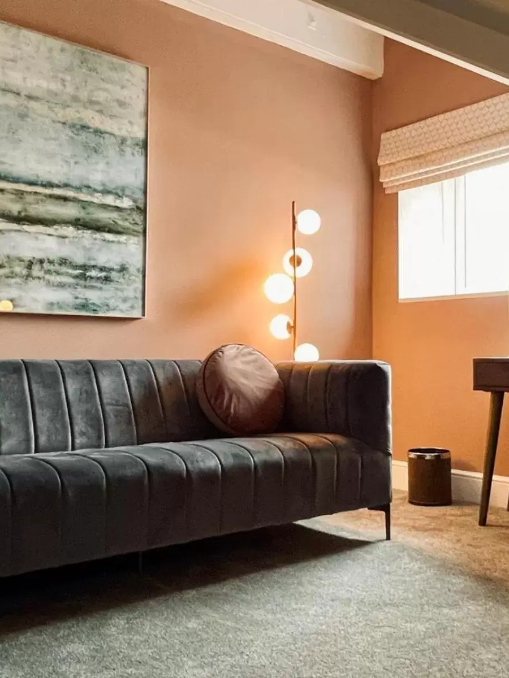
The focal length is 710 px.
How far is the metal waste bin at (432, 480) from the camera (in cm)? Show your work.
Opposite edges: (429, 447), (429, 506)
Real size ≈ 29.8 cm
Size in the image = 506 - 447 = 59 px
Depth = focal length * real size / size in the image = 710 * 29.8 / 59 = 358.6 cm
